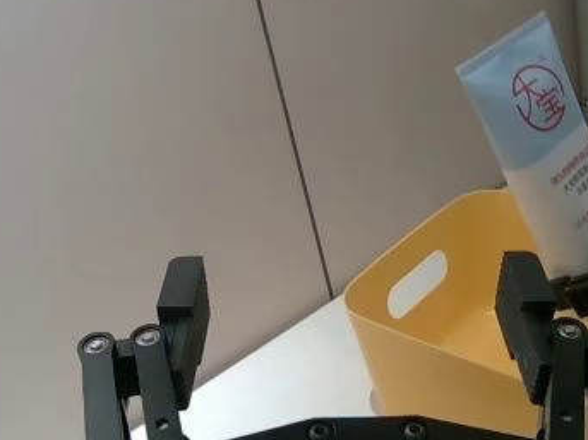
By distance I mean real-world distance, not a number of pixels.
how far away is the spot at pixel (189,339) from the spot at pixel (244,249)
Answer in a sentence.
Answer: Between the spot at pixel (244,249) and the spot at pixel (189,339), the distance is 45.9 centimetres.
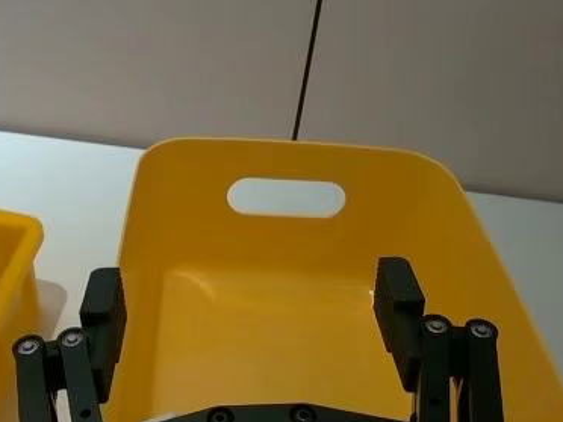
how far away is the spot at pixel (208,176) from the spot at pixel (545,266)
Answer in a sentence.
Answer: Between the spot at pixel (545,266) and the spot at pixel (208,176), the distance is 30.3 centimetres.
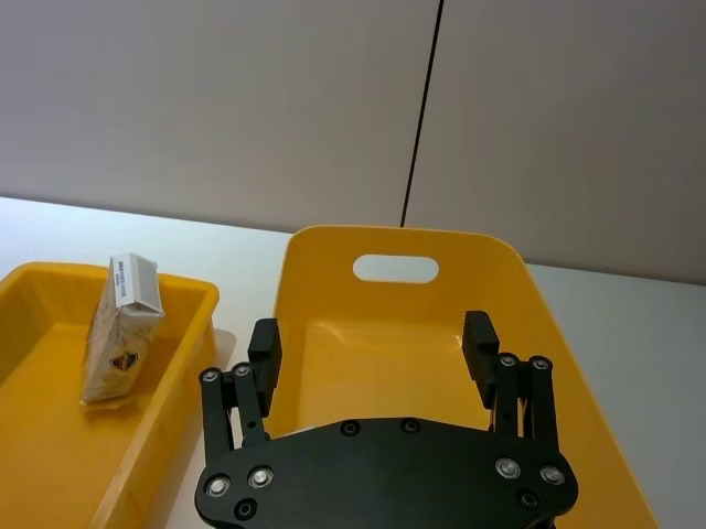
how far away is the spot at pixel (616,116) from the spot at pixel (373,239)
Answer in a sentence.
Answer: Between the spot at pixel (373,239) and the spot at pixel (616,116), the distance is 27.1 centimetres.
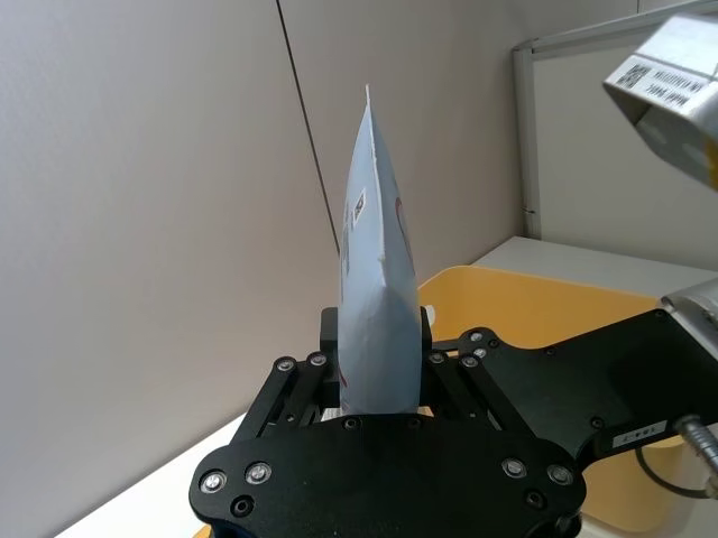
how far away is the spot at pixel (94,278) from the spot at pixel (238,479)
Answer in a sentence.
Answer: Between the spot at pixel (238,479) and the spot at pixel (94,278), the distance is 39.9 centimetres.
